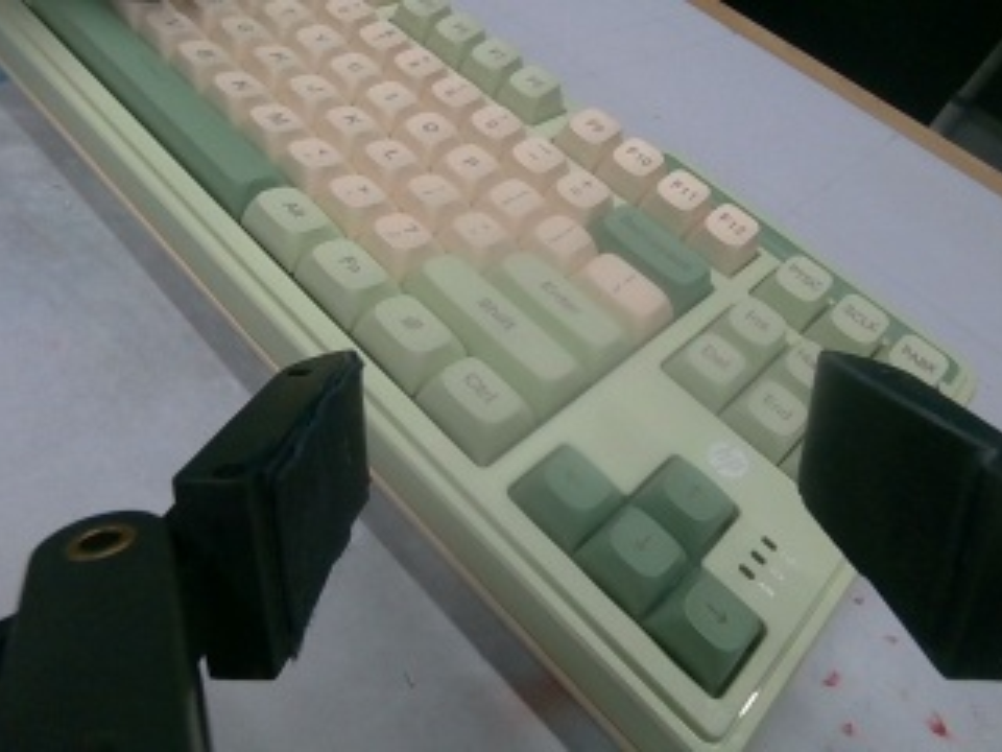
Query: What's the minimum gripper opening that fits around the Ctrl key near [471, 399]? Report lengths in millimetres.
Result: 22 millimetres
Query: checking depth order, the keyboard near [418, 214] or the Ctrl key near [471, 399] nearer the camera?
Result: Pretty sure it's the Ctrl key.
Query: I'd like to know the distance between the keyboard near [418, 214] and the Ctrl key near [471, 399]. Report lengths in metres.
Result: Close to 0.065 metres.
